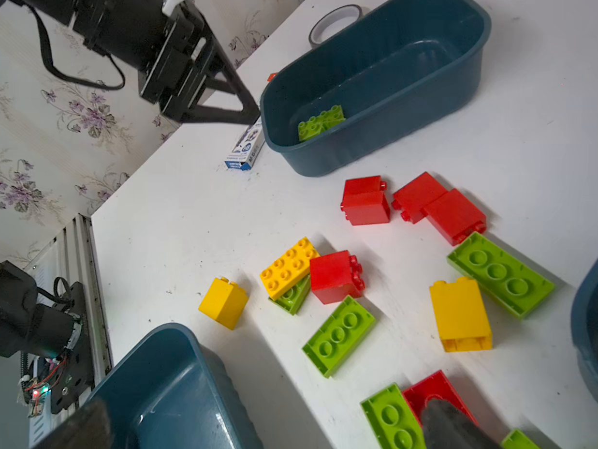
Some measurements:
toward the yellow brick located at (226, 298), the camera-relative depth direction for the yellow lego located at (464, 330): farther
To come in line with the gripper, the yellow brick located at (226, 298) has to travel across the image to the right.
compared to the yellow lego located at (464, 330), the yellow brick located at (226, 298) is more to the left in this shot.
